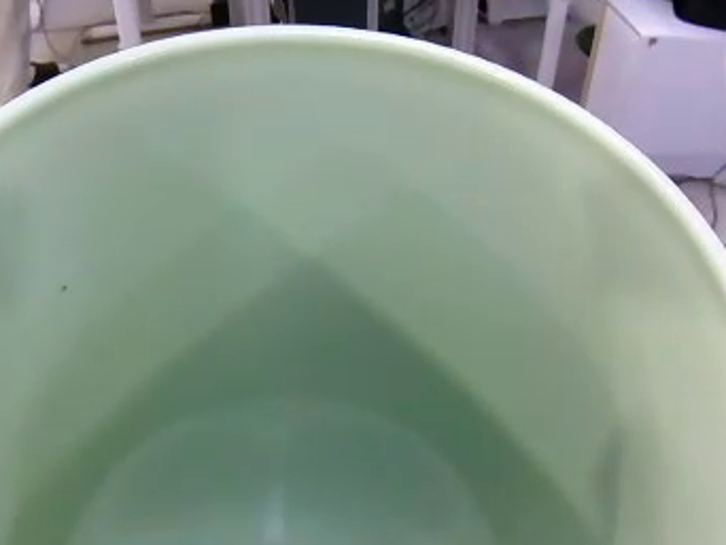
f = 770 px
- less depth (the spot at pixel (673,47) vs the spot at pixel (45,7)): the spot at pixel (673,47)
- less depth (the spot at pixel (132,37) vs the spot at pixel (7,79)): the spot at pixel (132,37)
- less depth (the spot at pixel (124,18) vs the spot at pixel (718,104)): the spot at pixel (124,18)
- depth at the spot at pixel (724,100): 6.6 ft
- the spot at pixel (132,37) to the spot at pixel (124,18) straight line: 0.2 ft
